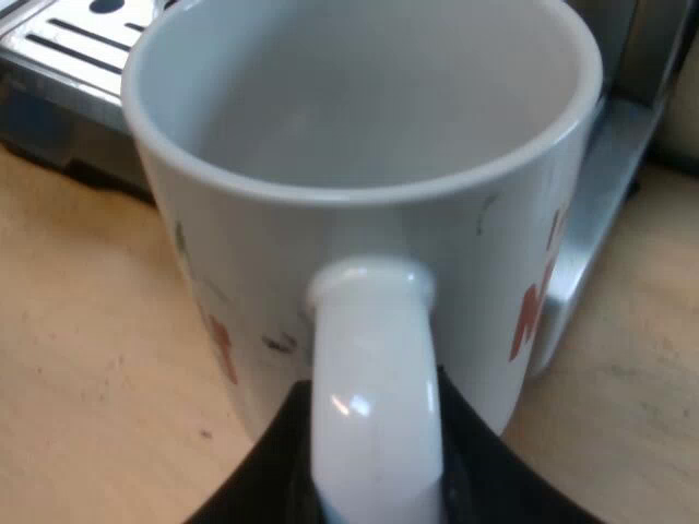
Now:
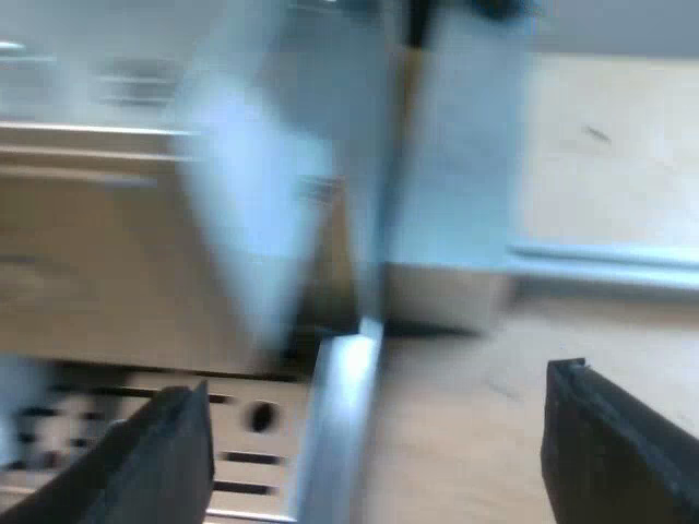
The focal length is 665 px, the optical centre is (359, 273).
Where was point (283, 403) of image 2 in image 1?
hidden
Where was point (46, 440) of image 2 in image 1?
hidden
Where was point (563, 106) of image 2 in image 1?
out of view
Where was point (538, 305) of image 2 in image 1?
out of view
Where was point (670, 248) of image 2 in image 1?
out of view
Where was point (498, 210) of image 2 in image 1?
out of view
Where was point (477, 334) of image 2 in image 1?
out of view
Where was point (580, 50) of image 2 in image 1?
out of view
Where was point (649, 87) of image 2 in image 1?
out of view
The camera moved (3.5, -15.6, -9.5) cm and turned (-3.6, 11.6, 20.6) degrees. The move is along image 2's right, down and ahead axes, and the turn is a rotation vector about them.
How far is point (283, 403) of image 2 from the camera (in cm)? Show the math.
In image 1: hidden, so can't triangulate
Depth by eye ≈ 39.1 cm
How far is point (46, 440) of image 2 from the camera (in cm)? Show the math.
In image 1: hidden, so can't triangulate
Depth by eye ≈ 39.0 cm
